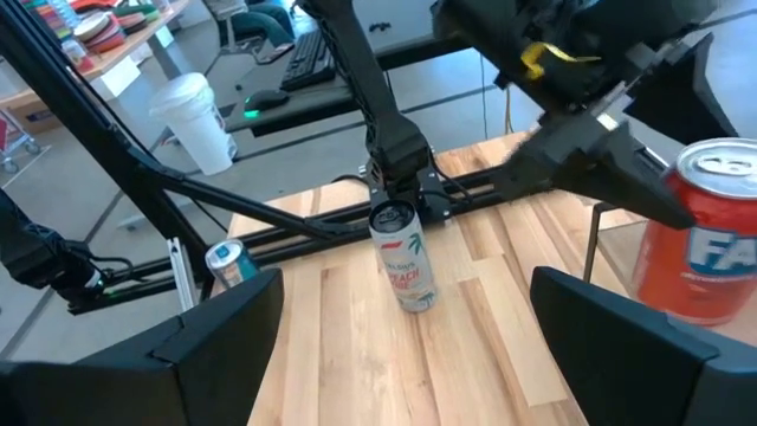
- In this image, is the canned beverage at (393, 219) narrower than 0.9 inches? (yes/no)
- no
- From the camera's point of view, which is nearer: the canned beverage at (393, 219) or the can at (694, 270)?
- the can
